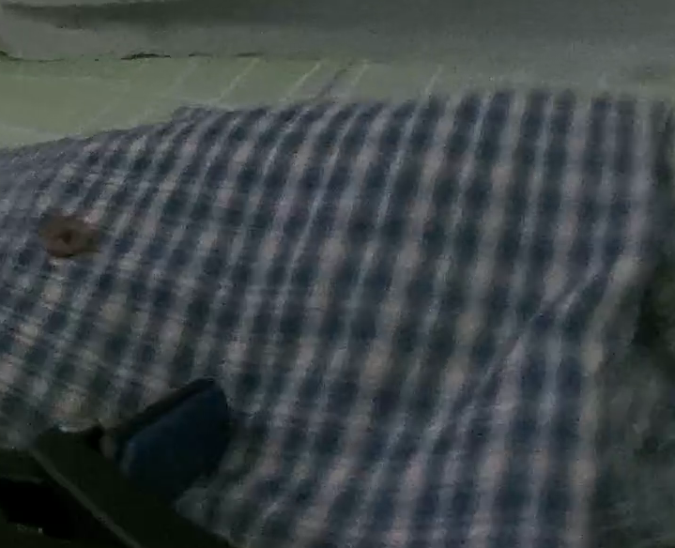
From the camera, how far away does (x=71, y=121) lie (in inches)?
14.03

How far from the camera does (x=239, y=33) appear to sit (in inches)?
12.78

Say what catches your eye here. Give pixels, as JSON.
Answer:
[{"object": "button", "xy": [66, 234]}]

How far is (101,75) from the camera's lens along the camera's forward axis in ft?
1.232

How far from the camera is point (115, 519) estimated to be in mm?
73

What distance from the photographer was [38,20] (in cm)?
37.8

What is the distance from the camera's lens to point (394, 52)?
29.9cm
